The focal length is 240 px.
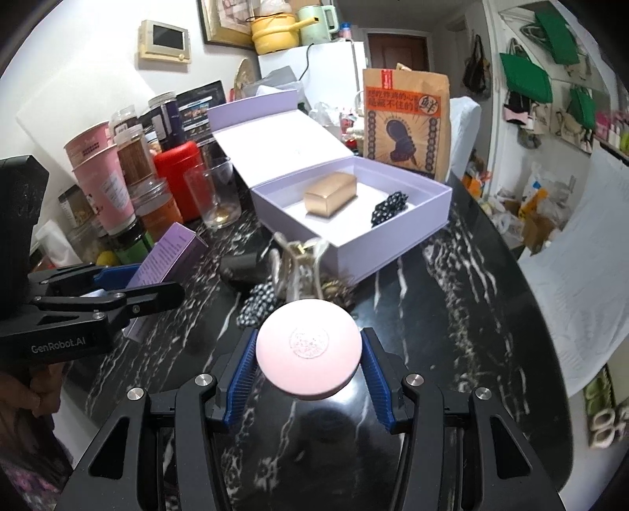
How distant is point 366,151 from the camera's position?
0.41 metres

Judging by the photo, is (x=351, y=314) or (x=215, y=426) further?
(x=351, y=314)

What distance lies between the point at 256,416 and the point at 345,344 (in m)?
0.12

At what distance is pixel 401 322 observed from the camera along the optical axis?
217 mm

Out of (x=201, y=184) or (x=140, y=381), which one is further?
(x=201, y=184)

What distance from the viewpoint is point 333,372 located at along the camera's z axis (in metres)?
0.10

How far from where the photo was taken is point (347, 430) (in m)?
0.15

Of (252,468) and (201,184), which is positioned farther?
(201,184)

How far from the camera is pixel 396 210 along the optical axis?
1.153 feet

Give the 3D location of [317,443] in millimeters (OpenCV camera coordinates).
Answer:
(6, 129, 145)

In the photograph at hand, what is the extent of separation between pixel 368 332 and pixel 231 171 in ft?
1.16

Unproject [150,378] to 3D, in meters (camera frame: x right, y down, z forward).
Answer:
(-0.166, 0.115, 0.194)

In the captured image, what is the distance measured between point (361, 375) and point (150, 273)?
0.598 ft

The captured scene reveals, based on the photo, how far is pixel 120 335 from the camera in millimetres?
239

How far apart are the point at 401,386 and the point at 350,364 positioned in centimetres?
2.8

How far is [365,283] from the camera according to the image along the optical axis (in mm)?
262

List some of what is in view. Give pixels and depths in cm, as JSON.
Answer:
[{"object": "open lilac gift box", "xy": [397, 252], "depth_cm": 28.0}, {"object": "round pink compact", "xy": [309, 358], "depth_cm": 10.1}, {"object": "round table", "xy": [472, 283], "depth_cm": 23.6}, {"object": "gold carton", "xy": [332, 193], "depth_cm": 35.4}, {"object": "checked scrunchie", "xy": [258, 305], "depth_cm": 22.6}, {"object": "black dotted scrunchie", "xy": [389, 206], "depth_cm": 33.5}]

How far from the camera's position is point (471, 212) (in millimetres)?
349
